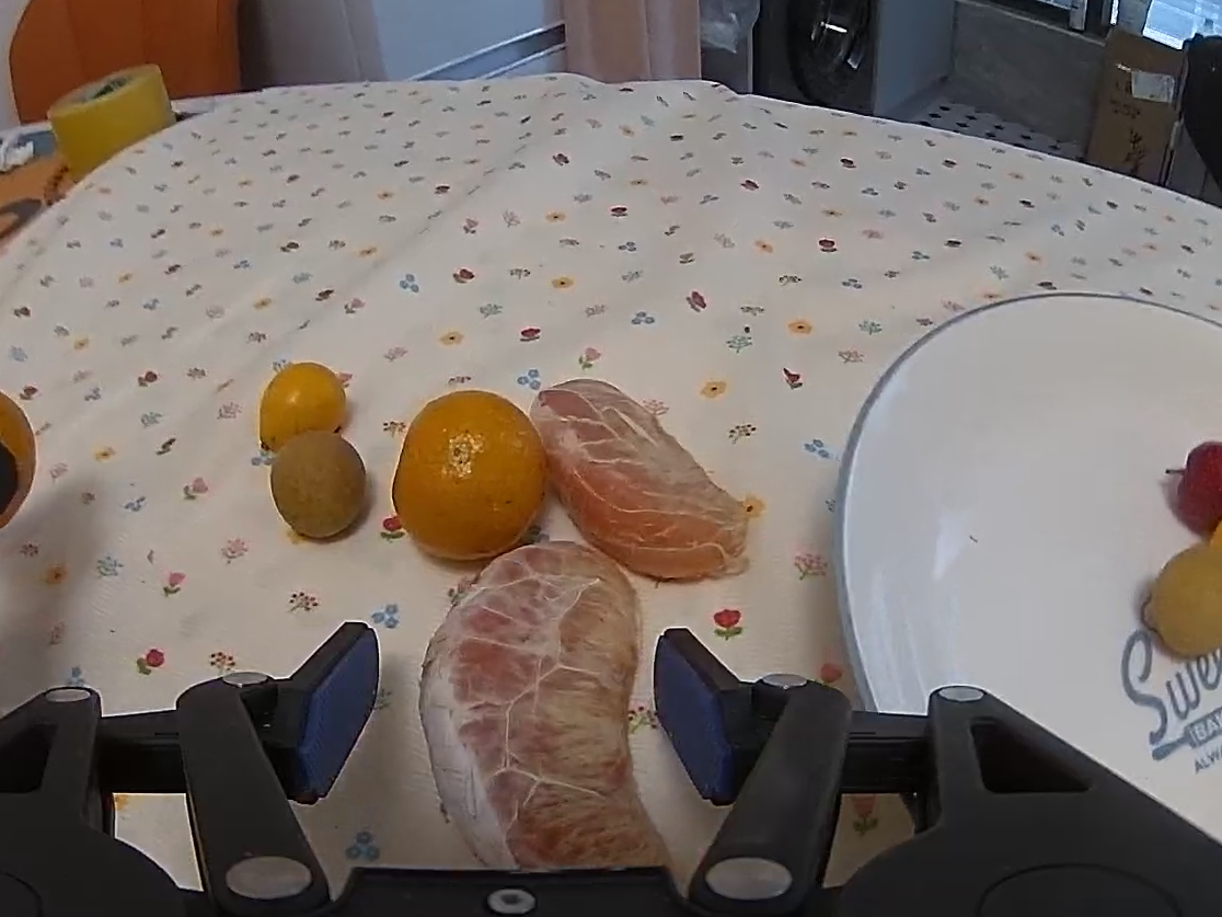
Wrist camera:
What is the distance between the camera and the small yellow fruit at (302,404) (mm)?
227
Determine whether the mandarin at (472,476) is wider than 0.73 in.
yes
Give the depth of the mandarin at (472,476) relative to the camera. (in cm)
18.1
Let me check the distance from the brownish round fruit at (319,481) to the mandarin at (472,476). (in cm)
4.5
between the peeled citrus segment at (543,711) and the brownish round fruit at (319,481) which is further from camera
brownish round fruit
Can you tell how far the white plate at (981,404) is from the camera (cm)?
18.3
